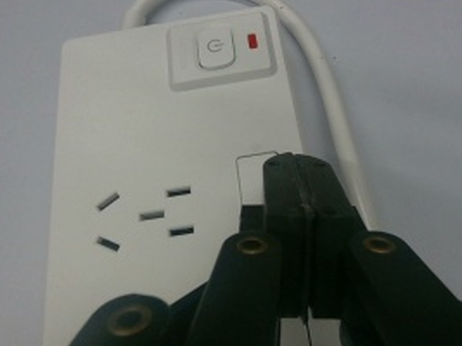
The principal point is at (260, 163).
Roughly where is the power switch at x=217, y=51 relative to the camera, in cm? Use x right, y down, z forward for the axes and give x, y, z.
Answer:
(-1.6, -4.1, 13.6)
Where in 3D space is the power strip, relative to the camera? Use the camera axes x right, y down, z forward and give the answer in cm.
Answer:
(-3.0, -1.9, 13.1)
